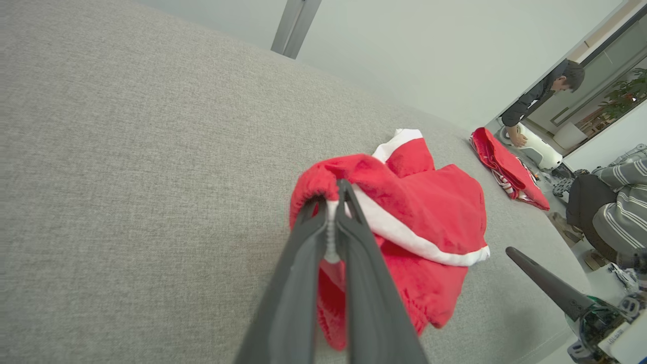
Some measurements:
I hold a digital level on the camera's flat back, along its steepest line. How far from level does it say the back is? 45 degrees
